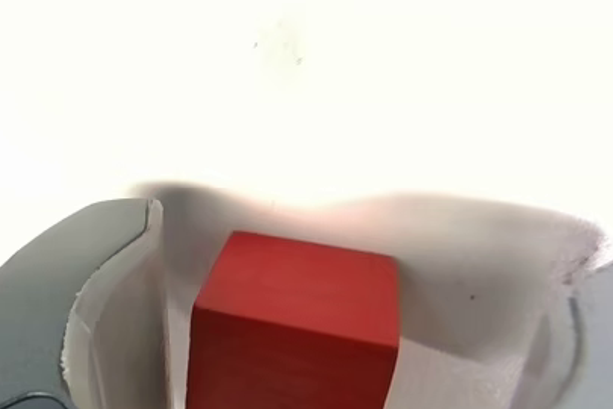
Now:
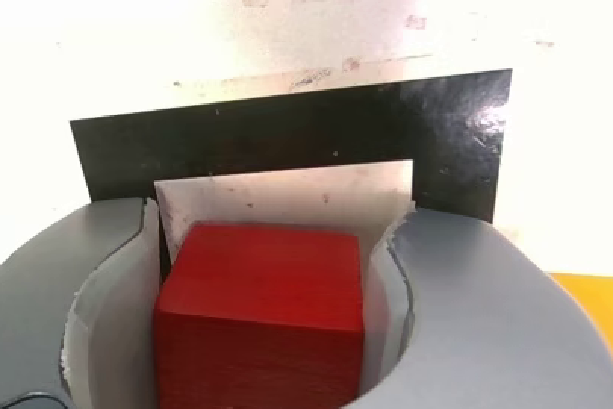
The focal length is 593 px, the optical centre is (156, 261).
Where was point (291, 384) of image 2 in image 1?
moved
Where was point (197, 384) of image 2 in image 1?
moved
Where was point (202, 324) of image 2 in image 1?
moved
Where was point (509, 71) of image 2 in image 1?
out of view
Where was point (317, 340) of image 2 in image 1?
moved
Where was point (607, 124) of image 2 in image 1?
out of view
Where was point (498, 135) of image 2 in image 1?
out of view
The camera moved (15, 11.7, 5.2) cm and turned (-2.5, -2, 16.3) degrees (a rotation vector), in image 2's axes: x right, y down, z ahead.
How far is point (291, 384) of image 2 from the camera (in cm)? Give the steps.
Same point in image 1: it moved, so can't triangulate
Estimated depth ≈ 11.5 cm
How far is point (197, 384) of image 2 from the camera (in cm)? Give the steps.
Same point in image 1: it moved, so can't triangulate
Estimated depth ≈ 12.1 cm
